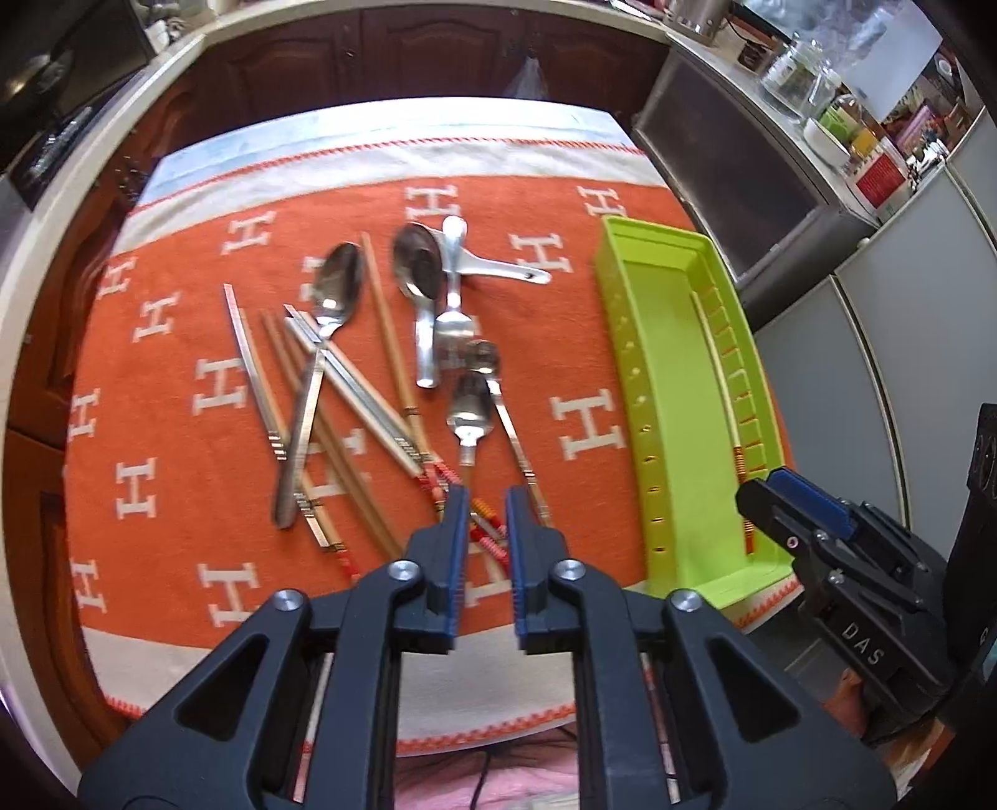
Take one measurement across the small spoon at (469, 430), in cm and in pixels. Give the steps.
Physical span: about 2.3 cm
Edge pixels: (448, 425), (485, 435)
Span in pixels = sqrt((485 - 448)^2 + (435 - 425)^2) = 38 px
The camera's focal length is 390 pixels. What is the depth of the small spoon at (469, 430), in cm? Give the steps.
Distance = focal length * physical span / span in pixels = 390 * 2.3 / 38 = 23.6 cm
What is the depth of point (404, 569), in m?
0.074
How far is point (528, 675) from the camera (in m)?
0.187
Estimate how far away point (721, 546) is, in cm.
23.1
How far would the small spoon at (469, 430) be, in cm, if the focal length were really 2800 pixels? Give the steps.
Distance = focal length * physical span / span in pixels = 2800 * 2.3 / 38 = 169.5 cm
